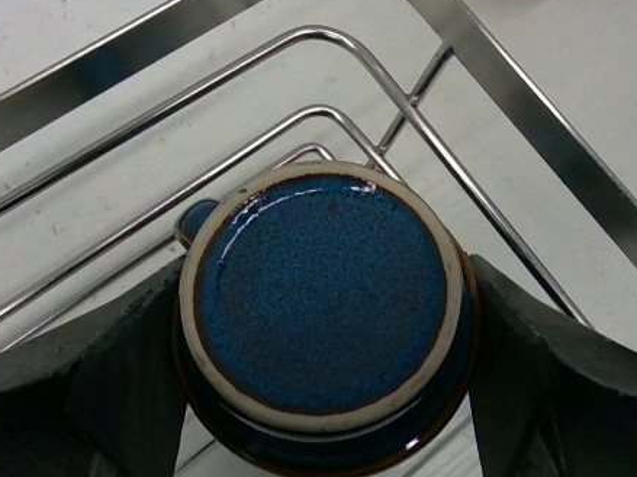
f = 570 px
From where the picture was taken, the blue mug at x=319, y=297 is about 10 cm away.
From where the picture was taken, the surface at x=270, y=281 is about 10 cm away.
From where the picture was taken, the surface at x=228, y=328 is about 10 cm away.
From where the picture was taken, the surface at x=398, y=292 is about 10 cm away.
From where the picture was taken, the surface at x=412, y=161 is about 22 cm away.
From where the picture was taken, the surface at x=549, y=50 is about 23 cm away.
